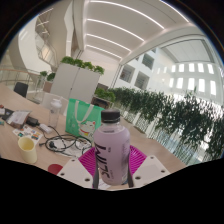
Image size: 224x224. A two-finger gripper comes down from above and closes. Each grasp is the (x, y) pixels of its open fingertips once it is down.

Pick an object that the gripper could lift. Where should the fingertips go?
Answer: [[48, 149], [54, 141]]

